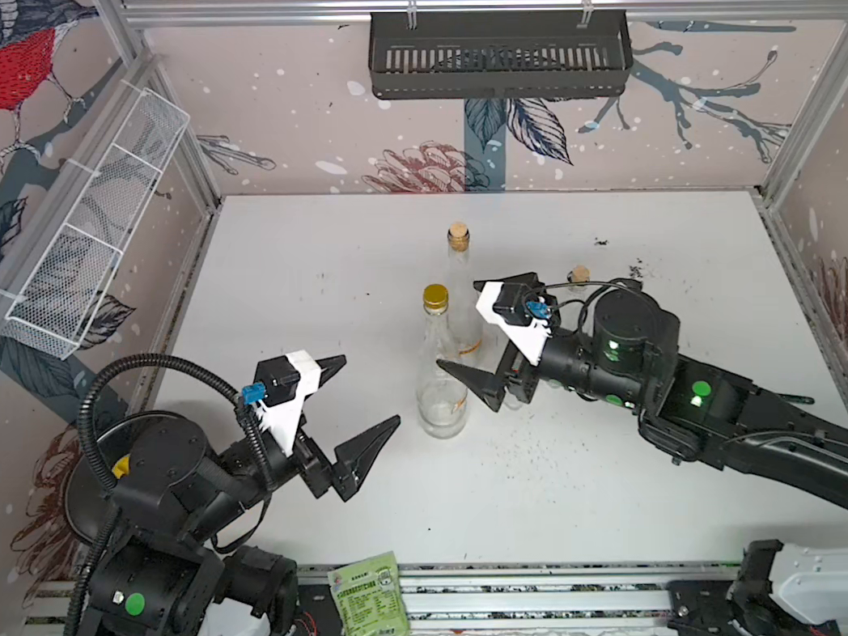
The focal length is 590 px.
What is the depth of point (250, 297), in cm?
108.7
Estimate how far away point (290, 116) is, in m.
1.124
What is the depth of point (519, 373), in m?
0.567
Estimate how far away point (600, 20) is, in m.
0.932
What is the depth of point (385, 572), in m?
0.780
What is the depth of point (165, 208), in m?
1.130
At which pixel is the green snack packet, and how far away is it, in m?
(370, 600), 0.748 m
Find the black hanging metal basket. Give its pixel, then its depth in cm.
(413, 55), 95.2 cm
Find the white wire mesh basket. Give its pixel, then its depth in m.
(49, 317), 0.728 m
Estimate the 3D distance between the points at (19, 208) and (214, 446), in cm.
52.3
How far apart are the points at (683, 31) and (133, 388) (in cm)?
112.2
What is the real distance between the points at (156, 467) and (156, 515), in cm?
3.4
